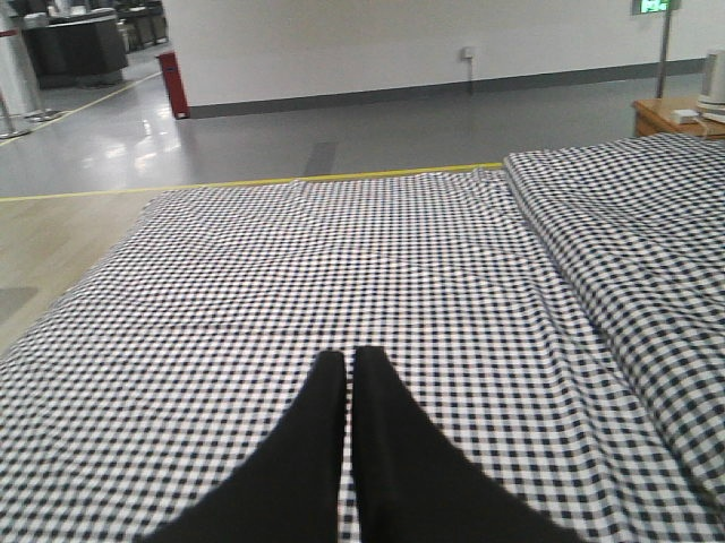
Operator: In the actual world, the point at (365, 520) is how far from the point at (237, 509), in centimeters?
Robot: 2.1 cm
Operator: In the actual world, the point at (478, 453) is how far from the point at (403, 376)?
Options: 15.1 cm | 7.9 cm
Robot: 15.1 cm
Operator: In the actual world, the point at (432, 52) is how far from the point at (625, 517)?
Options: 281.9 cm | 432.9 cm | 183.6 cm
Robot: 432.9 cm
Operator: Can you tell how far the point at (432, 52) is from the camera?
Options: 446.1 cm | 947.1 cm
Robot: 446.1 cm
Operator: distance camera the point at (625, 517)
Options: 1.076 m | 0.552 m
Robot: 0.552 m
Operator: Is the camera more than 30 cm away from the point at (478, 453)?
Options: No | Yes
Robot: Yes
